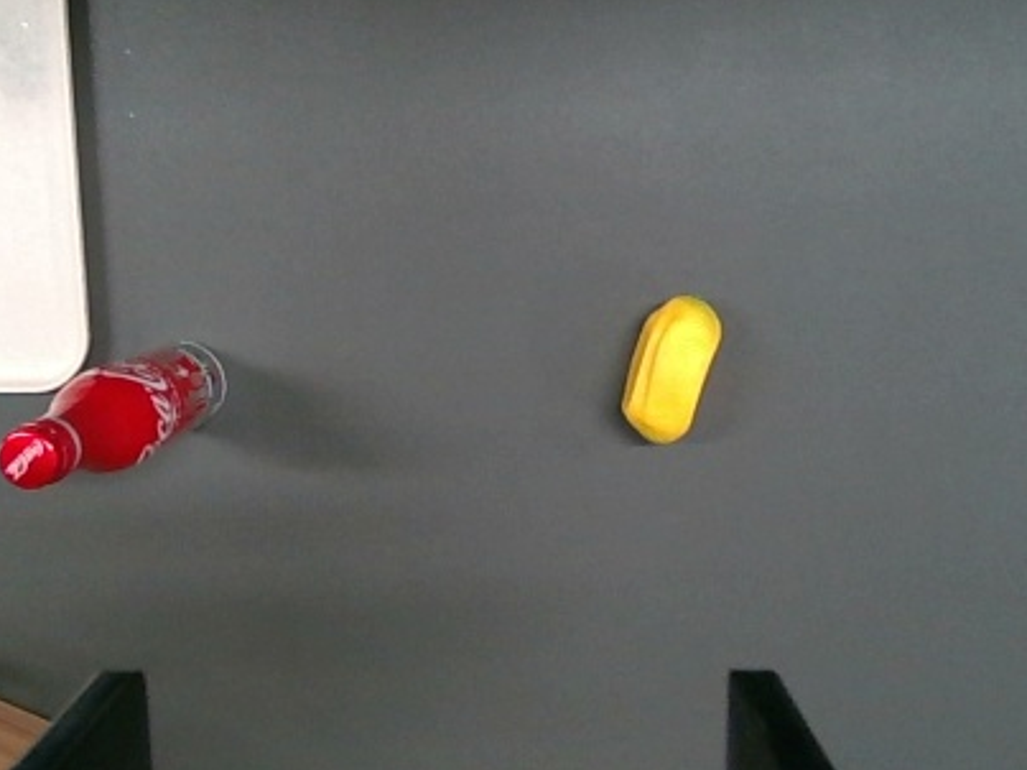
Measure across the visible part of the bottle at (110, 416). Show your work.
True span ≈ 5.1 cm
Opposite edges: (96, 371), (126, 468)
Apparent span = sqrt((126 - 96)^2 + (468 - 371)^2) = 102 px
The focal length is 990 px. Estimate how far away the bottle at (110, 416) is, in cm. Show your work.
Distance = focal length * true span / apparent span = 990 * 5.1 / 102 = 49.5 cm
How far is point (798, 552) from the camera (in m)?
0.595
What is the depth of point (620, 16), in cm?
55.8
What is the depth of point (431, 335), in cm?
58.6
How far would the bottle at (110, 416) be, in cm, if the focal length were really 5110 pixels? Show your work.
Distance = focal length * true span / apparent span = 5110 * 5.1 / 102 = 255.5 cm
